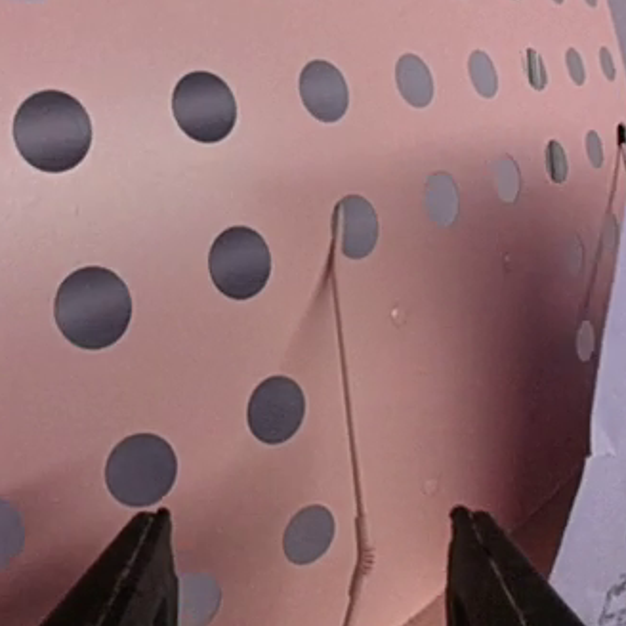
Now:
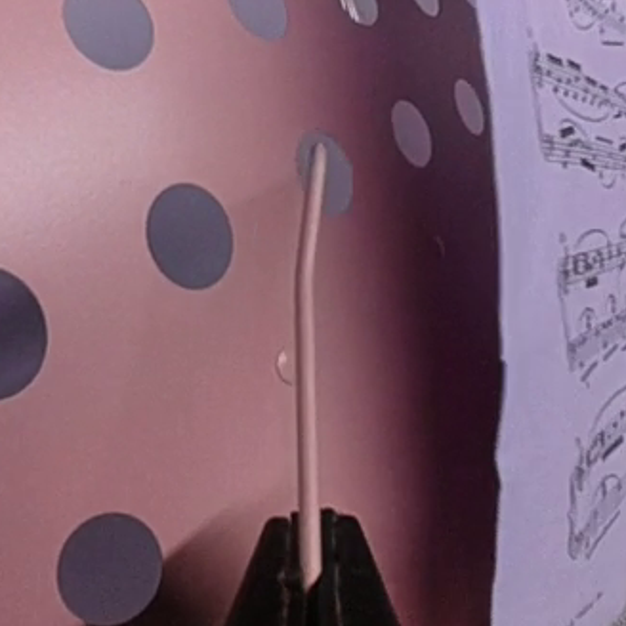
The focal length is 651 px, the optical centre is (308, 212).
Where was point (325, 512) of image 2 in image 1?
on the gripper
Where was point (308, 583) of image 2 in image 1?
on the gripper
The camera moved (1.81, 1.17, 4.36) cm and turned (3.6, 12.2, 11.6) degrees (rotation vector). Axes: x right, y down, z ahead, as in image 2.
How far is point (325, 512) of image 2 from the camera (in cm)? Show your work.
Same point in image 1: it moves with the camera, so can't triangulate
Depth ≈ 9.0 cm
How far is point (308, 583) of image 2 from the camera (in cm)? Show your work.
Same point in image 1: it moves with the camera, so can't triangulate
Depth ≈ 7.4 cm
